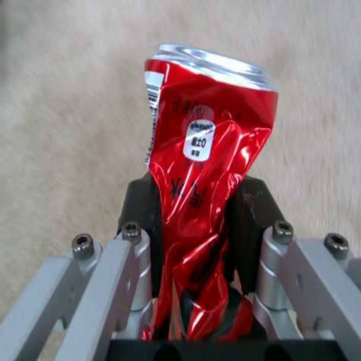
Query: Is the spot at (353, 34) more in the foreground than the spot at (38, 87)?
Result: yes
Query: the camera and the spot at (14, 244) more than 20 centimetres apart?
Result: yes
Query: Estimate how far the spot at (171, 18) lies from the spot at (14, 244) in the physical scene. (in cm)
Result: 50.2 centimetres
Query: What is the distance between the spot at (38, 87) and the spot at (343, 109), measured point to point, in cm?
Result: 66.6 centimetres
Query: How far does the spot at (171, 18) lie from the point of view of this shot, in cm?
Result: 57.7 centimetres
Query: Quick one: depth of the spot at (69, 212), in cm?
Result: 46.6 centimetres
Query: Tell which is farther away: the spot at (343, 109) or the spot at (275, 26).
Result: the spot at (275, 26)
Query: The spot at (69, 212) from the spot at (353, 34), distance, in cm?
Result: 59.3 centimetres
